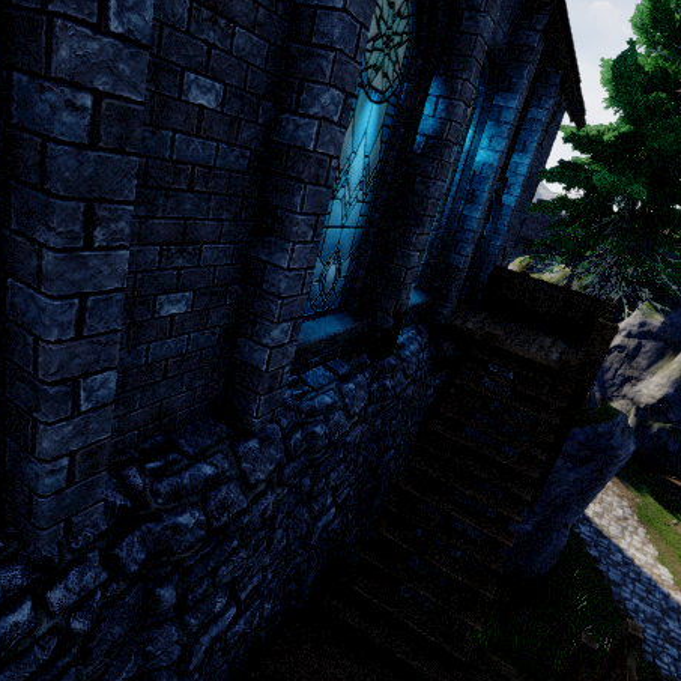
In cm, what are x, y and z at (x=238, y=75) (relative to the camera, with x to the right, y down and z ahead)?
(-72, -186, 337)

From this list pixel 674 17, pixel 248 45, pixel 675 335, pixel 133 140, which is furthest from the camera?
pixel 675 335

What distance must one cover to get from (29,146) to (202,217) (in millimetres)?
1430

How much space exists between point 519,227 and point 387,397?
1089 centimetres

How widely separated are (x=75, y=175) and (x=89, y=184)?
8 cm

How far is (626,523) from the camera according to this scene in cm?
1914

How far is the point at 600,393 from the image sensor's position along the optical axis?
2783cm

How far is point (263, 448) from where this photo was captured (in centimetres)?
477

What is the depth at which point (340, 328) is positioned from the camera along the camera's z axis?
6.14 m

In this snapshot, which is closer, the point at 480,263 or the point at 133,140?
the point at 133,140

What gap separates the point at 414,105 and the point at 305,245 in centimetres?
285

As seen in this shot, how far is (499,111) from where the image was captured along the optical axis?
333 inches

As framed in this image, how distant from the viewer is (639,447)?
998 inches

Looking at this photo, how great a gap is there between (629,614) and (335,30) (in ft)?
59.0

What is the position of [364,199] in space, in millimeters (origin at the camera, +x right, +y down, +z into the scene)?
(292, -1725, 5846)

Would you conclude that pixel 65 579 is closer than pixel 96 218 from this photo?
No

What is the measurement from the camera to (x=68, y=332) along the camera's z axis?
250 centimetres

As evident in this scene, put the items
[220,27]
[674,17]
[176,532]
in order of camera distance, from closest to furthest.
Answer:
[220,27] → [176,532] → [674,17]

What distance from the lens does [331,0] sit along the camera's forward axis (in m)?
3.43

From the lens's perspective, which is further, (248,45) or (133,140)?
(248,45)

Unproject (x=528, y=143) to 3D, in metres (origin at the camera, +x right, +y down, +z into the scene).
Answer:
(4.33, -4.54, 11.01)

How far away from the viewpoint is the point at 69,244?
2.32 m

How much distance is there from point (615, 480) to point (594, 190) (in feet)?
47.5
